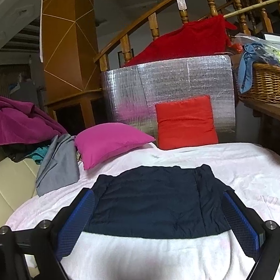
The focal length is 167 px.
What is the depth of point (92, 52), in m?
1.143
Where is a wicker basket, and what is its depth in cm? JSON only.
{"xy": [272, 84], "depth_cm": 64.6}
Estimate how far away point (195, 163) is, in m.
0.753
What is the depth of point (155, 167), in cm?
60.3
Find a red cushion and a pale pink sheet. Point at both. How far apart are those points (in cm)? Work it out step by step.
Red cushion: pixel (186, 122), depth ≈ 106.7 cm
Pale pink sheet: pixel (262, 181), depth ≈ 51.6 cm
Difference across the image ≈ 33.7 cm
Depth difference = 106.7 - 51.6 = 55.1 cm
Total distance = √(difference across the image² + depth difference²) = √(33.7² + 55.1²) = 64.6 cm
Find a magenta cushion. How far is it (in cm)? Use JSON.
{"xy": [110, 143], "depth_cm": 78.7}
